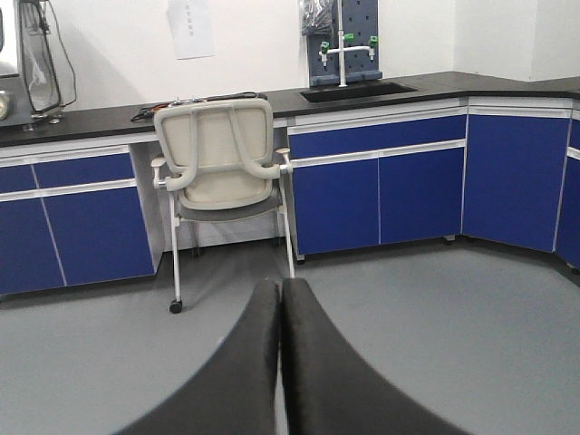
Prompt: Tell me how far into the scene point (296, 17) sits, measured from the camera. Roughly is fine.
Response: 2.3 m

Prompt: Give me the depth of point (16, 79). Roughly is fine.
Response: 1.8 m

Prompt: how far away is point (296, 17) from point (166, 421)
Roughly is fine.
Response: 2.4 m

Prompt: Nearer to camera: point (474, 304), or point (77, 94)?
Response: point (474, 304)

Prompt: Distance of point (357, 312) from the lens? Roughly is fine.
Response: 1.7 m

